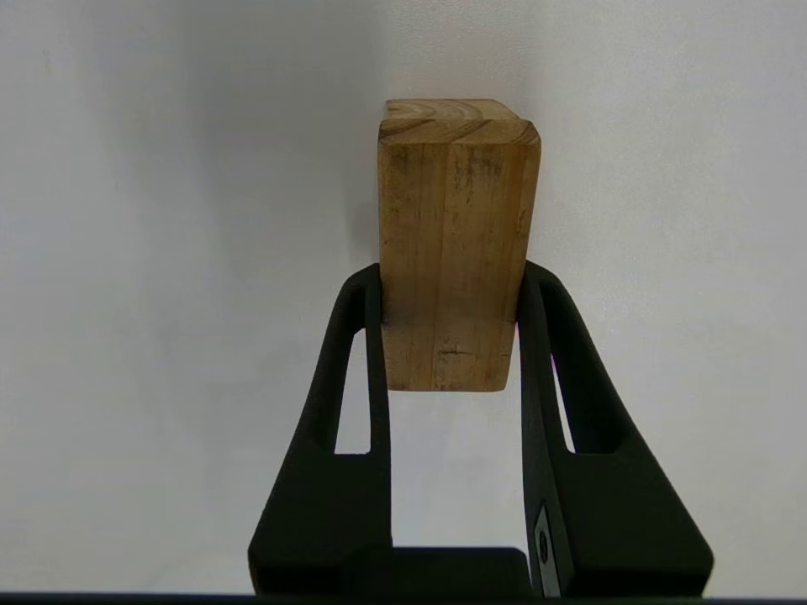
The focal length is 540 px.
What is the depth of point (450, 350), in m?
0.144
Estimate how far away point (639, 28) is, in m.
0.169
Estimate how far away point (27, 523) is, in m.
0.231
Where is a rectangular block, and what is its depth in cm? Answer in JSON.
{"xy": [457, 145], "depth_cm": 11.5}
